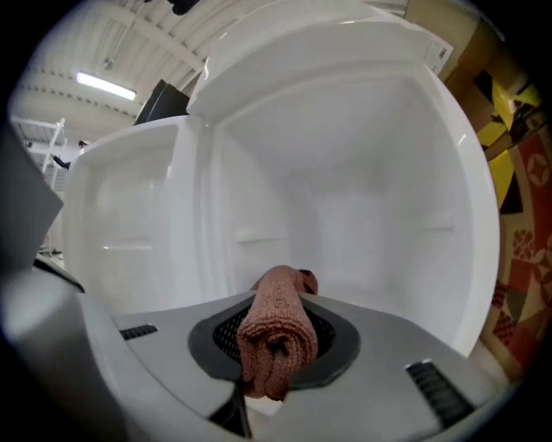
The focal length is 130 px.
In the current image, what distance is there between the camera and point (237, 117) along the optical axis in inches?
5.27

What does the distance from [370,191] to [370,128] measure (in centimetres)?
10.9

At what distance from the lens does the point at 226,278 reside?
132 millimetres

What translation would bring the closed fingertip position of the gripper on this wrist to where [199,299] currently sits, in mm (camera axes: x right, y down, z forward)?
(-75, 31, 7)

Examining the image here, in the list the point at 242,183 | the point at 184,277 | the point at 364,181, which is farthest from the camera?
the point at 364,181

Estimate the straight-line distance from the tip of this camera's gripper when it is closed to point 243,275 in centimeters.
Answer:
6.0

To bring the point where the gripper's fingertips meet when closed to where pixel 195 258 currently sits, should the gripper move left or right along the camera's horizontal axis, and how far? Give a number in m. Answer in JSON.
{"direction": "left", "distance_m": 0.076}

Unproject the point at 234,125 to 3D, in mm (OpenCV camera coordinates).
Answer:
(-55, -123, 142)

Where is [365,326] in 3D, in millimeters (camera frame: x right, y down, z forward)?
(40, 48, 43)

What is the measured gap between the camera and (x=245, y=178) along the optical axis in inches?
6.88

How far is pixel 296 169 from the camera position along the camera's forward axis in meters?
0.262

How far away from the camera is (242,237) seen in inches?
6.31

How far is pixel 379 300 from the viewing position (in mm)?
179

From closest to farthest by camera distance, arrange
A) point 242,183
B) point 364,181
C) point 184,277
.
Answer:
1. point 184,277
2. point 242,183
3. point 364,181

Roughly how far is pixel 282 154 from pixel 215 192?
13.9cm

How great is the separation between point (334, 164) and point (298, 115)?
0.135 m

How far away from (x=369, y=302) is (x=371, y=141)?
28.0 centimetres

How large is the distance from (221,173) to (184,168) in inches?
1.71

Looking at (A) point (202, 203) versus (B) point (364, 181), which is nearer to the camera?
(A) point (202, 203)

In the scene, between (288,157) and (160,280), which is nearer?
(160,280)

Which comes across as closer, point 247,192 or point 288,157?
point 247,192

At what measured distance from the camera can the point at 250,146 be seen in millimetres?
176

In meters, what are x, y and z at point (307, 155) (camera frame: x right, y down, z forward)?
(0.056, -0.118, 0.219)

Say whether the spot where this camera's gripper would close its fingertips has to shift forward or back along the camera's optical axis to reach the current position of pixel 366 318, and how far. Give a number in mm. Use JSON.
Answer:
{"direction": "back", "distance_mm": 59}

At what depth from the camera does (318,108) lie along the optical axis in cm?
12.2

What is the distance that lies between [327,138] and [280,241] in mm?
192

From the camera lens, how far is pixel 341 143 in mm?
181
